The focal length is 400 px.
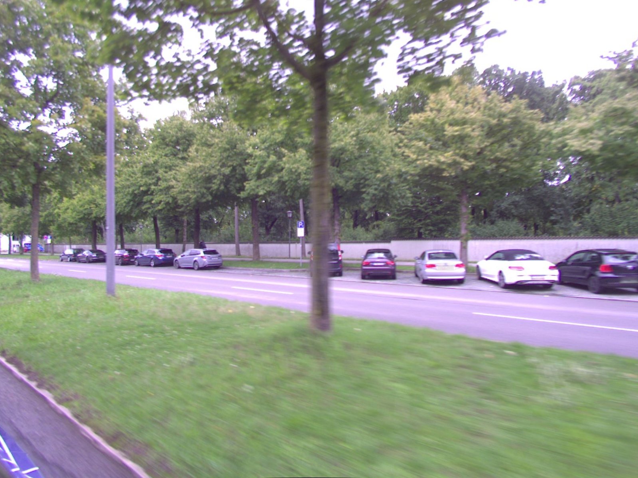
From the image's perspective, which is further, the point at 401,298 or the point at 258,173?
the point at 258,173

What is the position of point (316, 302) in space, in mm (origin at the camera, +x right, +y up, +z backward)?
(-76, -1720, -11164)

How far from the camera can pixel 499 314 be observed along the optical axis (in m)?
9.19

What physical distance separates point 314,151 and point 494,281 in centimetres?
1381

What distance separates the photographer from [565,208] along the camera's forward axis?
2866cm

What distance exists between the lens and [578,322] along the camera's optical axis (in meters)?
8.07

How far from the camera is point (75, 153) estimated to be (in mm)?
11981

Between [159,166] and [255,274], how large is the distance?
1345 centimetres

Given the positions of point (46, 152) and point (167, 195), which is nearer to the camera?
point (46, 152)

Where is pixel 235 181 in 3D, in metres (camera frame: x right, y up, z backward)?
(-5.71, 3.85, -27.02)

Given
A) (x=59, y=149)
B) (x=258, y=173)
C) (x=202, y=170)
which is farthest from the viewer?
(x=202, y=170)

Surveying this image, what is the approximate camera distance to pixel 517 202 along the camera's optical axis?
31.1 meters

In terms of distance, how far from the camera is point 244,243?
166ft

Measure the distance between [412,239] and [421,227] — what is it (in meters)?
2.58

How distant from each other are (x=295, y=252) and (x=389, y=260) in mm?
24535

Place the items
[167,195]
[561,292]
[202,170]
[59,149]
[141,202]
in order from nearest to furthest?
[59,149], [561,292], [202,170], [167,195], [141,202]

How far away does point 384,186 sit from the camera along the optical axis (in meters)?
21.2

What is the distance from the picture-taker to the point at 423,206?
32.3 m

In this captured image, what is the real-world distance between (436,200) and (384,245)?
19.7ft

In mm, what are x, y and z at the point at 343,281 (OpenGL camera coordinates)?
(1167, -2015, -19407)

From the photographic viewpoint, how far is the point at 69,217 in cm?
3902

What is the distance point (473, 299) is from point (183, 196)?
21455 millimetres

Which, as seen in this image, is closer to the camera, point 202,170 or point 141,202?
point 202,170
